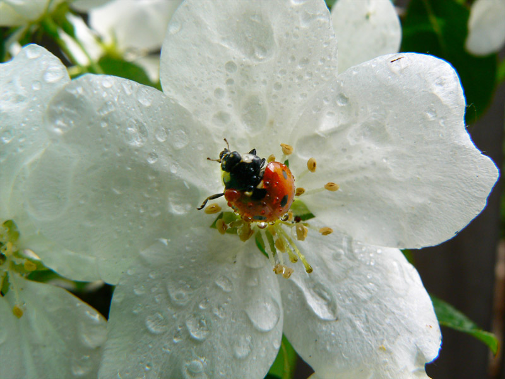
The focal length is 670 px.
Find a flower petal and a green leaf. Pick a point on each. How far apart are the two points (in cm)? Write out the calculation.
Flower petal: at (394, 153), depth ≈ 5.3 cm
Green leaf: at (462, 323), depth ≈ 7.0 cm
Difference across the image ≈ 2.0 cm
Depth difference = 7.0 − 5.3 = 1.7 cm
Total distance = √(difference across the image² + depth difference²) = √(2.0² + 1.7²) = 2.6 cm
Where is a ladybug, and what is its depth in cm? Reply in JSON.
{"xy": [254, 186], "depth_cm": 5.2}
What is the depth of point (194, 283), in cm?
5.2
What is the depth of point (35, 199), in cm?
4.8
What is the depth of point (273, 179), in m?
0.051
